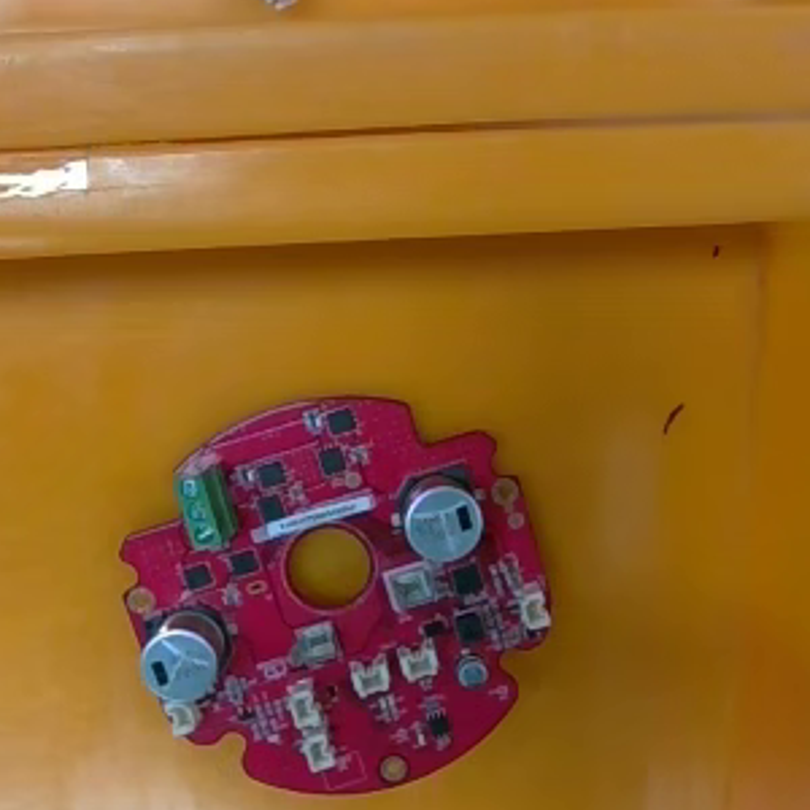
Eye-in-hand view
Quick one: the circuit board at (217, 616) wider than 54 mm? yes
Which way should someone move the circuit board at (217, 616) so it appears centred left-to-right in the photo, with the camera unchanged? right
